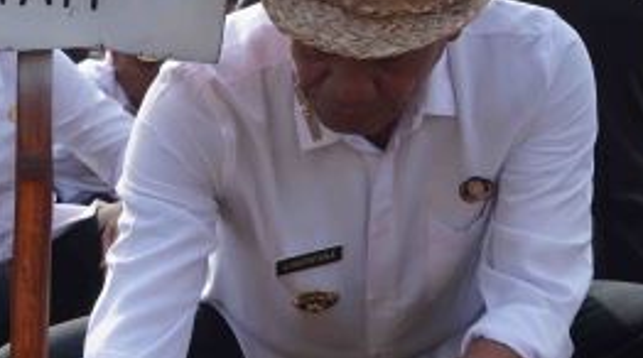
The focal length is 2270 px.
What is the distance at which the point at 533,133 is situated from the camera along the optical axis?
10.8 ft

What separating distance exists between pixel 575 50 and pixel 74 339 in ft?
3.05

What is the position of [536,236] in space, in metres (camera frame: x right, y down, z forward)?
(0.31, 0.08, 3.24)

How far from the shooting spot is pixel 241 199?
331 centimetres

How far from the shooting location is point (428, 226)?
3341 mm

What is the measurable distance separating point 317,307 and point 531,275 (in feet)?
1.20

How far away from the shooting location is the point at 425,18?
9.40ft

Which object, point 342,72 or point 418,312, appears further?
point 418,312

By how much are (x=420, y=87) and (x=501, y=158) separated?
7.3 inches

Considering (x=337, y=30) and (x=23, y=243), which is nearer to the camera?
(x=337, y=30)

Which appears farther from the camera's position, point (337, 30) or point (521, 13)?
point (521, 13)

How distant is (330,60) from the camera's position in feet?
9.62

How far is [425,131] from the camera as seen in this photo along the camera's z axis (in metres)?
3.26

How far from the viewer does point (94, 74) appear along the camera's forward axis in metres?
7.12

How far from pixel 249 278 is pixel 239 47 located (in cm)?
43

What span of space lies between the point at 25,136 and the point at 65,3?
23cm

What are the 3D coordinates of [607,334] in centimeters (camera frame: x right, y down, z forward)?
(44, 24, 350)

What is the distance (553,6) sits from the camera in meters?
5.27

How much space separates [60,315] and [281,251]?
2242 millimetres

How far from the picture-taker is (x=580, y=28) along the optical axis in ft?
17.7

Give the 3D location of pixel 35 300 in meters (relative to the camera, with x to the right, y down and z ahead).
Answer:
(-0.42, 0.18, 3.32)
